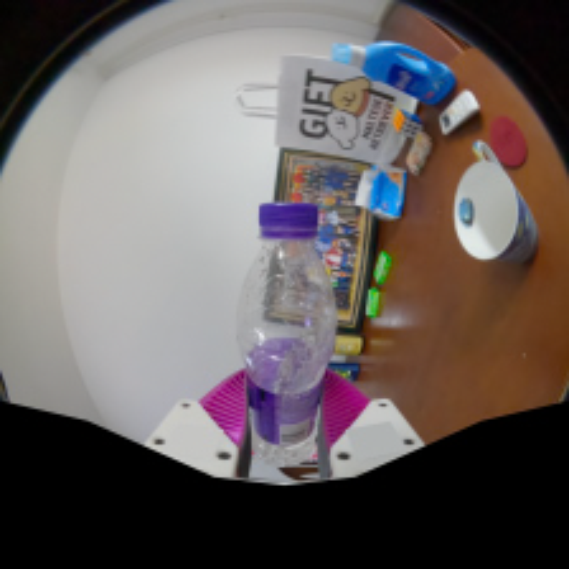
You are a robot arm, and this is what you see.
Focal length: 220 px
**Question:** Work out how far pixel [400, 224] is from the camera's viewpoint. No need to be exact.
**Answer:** About 51 centimetres.

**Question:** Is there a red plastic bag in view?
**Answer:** No.

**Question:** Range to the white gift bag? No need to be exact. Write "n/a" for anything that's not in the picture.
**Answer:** About 40 centimetres.

